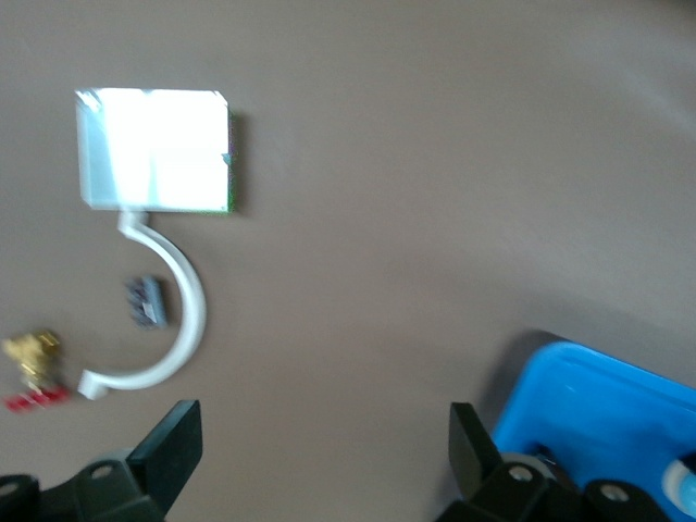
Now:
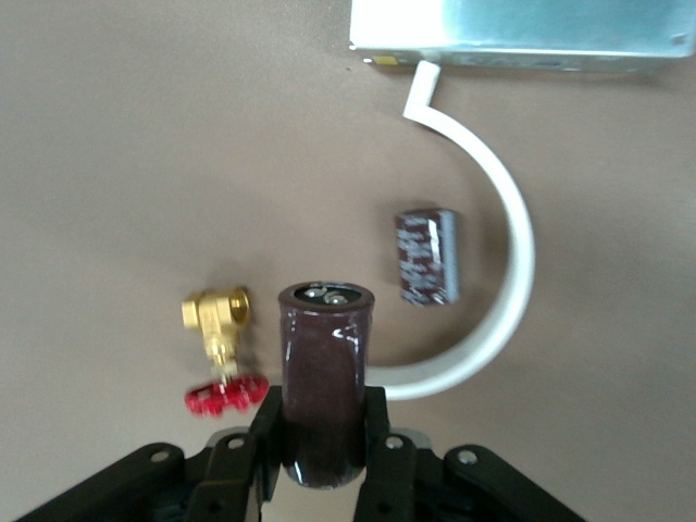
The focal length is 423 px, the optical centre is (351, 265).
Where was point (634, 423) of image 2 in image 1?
[277, 389]
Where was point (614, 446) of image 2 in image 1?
[271, 405]
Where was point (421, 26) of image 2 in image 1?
[119, 198]
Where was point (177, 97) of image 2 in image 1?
[7, 223]
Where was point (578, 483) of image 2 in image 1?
[258, 431]
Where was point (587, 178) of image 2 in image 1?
[226, 260]
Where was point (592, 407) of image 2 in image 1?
[255, 383]
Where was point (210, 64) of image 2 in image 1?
[27, 206]
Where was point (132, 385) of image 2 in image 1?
out of view
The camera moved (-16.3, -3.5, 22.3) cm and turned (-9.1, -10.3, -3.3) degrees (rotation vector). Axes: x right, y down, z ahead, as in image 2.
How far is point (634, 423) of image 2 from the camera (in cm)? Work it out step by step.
Match in image 1: (277, 389)
Lens distortion: small
Without the rotation = (277, 389) rotated by (9.1, 10.3, 3.3) degrees = (350, 315)
Shift in x = 350 - 634 = -284 px
Pixels from centre = 350 - 351 = -1 px
Depth = (focal length × move right - pixels from centre × move ahead) / shift = (423 × (-16.3) - (-1) × 22.3) / (-284) = (-6894.9 - (-22.3)) / (-284) = -6872.6 / (-284) = 24.2 cm
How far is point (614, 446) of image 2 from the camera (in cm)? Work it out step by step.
Match in image 1: (271, 405)
Lens distortion: small
Without the rotation = (271, 405) rotated by (9.1, 10.3, 3.3) degrees = (344, 329)
Shift in x = 344 - 614 = -270 px
Pixels from centre = 344 - 351 = -7 px
Depth = (focal length × move right - pixels from centre × move ahead) / shift = (423 × (-16.3) - (-7) × 22.3) / (-270) = (-6894.9 - (-156.1)) / (-270) = -6738.8 / (-270) = 25.0 cm
